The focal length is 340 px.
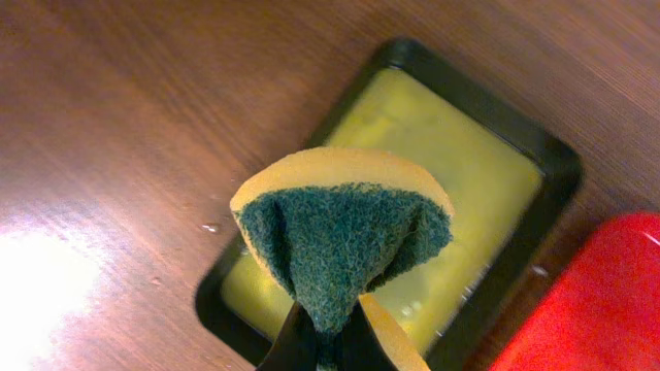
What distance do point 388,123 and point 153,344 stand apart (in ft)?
0.912

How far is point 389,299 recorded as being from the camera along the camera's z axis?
282 mm

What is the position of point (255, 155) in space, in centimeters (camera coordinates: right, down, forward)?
(-6.8, -2.8, 29.8)

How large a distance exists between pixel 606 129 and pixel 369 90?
8.42 inches

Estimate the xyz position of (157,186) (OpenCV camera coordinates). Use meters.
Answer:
(-0.155, 0.000, 0.296)

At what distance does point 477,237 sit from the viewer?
28.5cm

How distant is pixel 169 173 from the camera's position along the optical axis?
0.297 m

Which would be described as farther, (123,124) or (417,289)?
(123,124)

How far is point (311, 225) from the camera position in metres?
0.071

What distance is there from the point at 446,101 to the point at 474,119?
30mm

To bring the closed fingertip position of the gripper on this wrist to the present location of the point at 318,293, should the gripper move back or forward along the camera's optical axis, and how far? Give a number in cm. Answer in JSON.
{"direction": "back", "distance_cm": 2.5}

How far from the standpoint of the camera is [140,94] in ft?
1.004

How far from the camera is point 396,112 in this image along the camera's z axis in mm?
298

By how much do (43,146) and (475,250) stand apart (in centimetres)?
39.6

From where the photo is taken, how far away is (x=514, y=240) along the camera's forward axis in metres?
0.277

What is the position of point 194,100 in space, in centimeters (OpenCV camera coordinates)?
(-12.6, -7.8, 30.5)

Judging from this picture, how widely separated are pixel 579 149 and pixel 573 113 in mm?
33

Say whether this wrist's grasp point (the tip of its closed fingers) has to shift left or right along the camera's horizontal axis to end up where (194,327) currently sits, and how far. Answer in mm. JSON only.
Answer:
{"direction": "left", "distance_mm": 116}

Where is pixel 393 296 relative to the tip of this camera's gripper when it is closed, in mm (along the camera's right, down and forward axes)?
(53, 59, 186)

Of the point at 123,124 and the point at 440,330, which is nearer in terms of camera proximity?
the point at 440,330

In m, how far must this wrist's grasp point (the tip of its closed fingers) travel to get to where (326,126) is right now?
0.196

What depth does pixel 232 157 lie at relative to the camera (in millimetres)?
298

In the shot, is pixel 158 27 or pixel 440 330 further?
pixel 158 27

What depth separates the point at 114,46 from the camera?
1.023 ft

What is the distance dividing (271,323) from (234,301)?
0.036 metres
